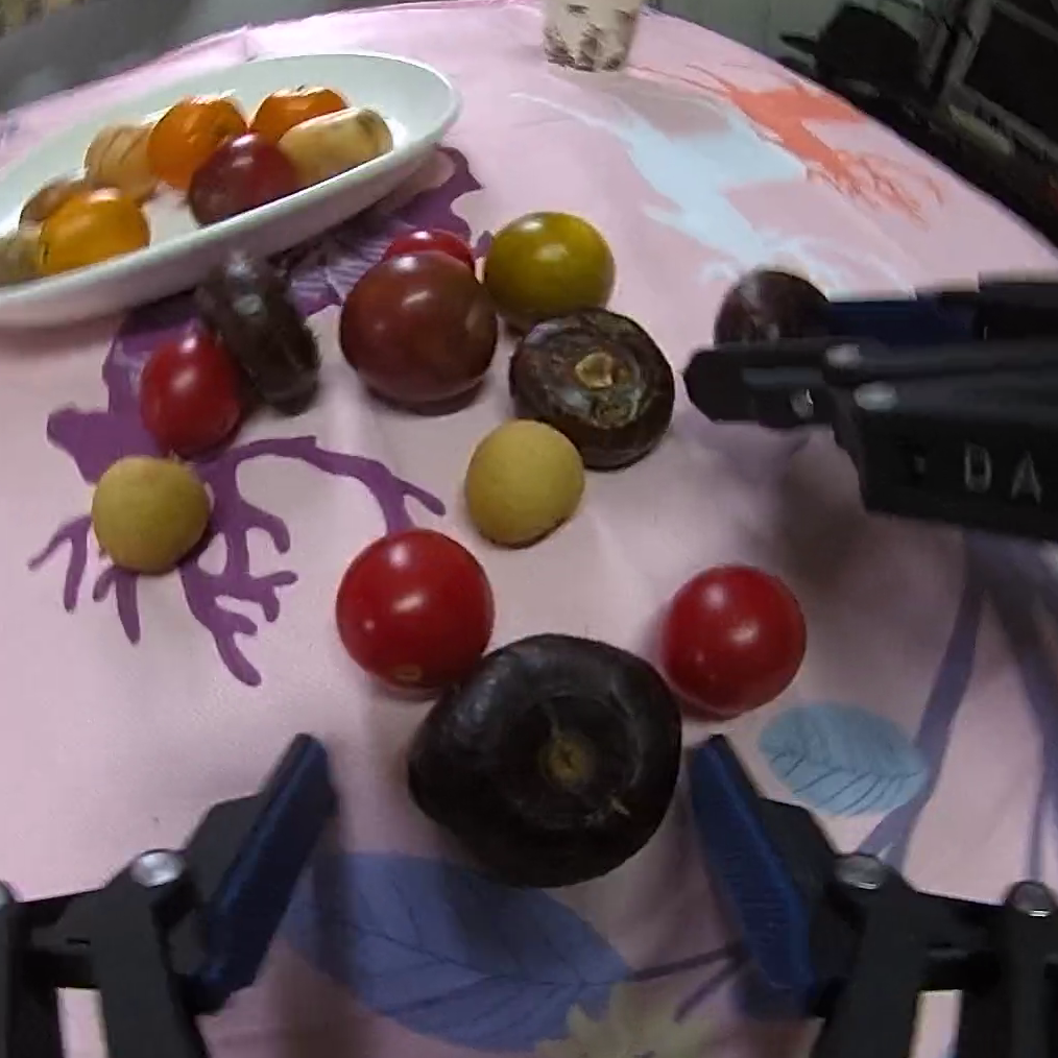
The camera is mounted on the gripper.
Ignore everything else; how wide is the pale yellow fruit at (522, 485)?
Maybe 2.8 cm.
Verify: width of the cherry tomato at (412, 603) > 4.8 cm? Return a boolean.
false
Which of these two is further from the camera: the dark purple fruit at (551, 759), the white plate at (412, 94)?
It's the white plate.
